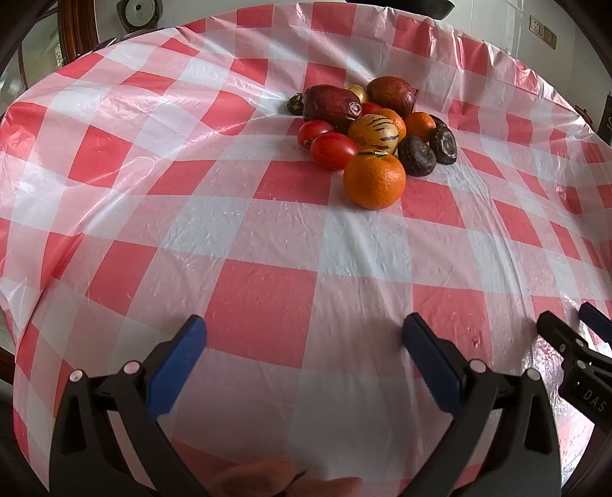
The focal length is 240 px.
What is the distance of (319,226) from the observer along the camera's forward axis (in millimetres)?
155

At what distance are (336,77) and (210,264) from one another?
0.995 ft

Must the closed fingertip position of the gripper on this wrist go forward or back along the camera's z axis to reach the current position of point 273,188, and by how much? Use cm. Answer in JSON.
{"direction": "forward", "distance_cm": 4.9}

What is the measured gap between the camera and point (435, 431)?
7.7 centimetres

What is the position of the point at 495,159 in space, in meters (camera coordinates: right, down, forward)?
(0.276, -0.134, 0.239)

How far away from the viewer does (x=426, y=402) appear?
8.8 centimetres

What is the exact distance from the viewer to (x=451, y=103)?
0.829 ft

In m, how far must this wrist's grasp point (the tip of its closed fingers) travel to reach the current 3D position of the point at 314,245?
0.042

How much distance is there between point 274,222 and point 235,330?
76 mm

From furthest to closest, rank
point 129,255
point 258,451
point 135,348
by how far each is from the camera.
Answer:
point 129,255 → point 135,348 → point 258,451

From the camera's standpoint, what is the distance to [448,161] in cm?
20.5

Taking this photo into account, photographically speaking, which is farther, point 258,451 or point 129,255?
point 129,255

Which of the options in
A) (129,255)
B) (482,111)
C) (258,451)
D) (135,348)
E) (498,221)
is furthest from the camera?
(482,111)

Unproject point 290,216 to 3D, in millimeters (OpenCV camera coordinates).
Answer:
(-10, -24, 160)

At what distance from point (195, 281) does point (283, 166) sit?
12.4 centimetres

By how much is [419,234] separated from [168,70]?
0.316 metres

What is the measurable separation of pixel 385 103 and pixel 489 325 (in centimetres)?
26.0

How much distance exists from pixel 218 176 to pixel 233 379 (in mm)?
165

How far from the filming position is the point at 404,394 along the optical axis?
0.092 meters

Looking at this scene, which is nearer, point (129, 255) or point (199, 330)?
point (199, 330)

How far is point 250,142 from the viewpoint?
228 mm

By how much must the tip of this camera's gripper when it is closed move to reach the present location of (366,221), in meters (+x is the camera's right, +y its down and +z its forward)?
(0.042, -0.055, 0.027)

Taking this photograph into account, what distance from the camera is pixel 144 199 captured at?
17.8 centimetres

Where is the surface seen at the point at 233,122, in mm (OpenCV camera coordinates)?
(-87, -157, 245)

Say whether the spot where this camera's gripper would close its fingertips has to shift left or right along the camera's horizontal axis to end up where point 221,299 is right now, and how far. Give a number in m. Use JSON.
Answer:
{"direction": "left", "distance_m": 0.046}

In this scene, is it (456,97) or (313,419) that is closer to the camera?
(313,419)

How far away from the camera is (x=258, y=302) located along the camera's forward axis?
12.3 centimetres
